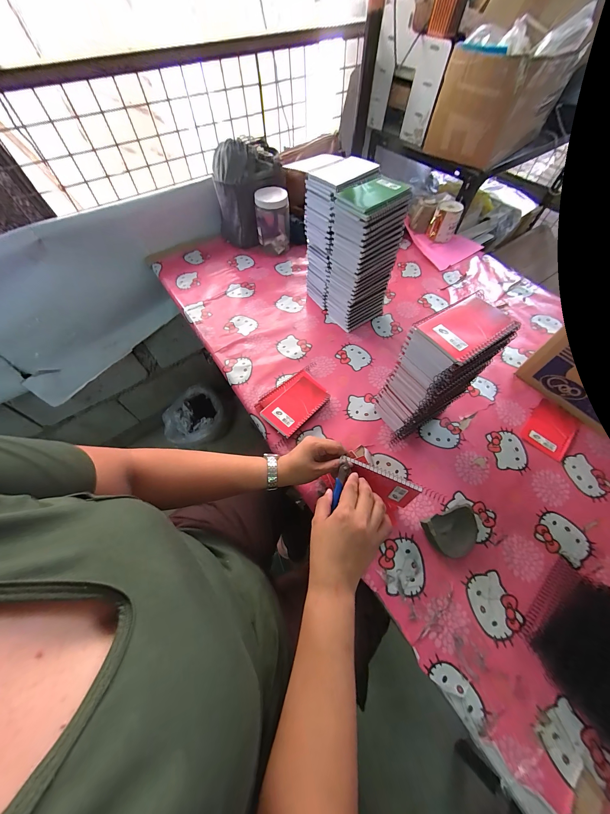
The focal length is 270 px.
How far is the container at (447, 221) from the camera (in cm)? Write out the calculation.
Endpoints: (454, 200), (436, 243)
Actual span ~ 15.4 cm
Span in pixels = sqrt((454 - 436)**2 + (243 - 200)**2) = 47 px
Depth = focal length * actual span / span in pixels = 270 * 15.4 / 47 = 88.5 cm
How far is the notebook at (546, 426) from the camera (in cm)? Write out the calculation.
Endpoints: (528, 417), (571, 444)
Actual span ~ 10.7 cm
Span in pixels = sqrt((571 - 528)**2 + (444 - 417)**2) = 51 px
Depth = focal length * actual span / span in pixels = 270 * 10.7 / 51 = 56.6 cm
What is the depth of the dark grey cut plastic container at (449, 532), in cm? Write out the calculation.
Endpoints: (429, 543), (477, 525)
Actual span ~ 8.7 cm
Span in pixels = sqrt((477 - 429)**2 + (543 - 525)**2) = 51 px
Depth = focal length * actual span / span in pixels = 270 * 8.7 / 51 = 46.1 cm
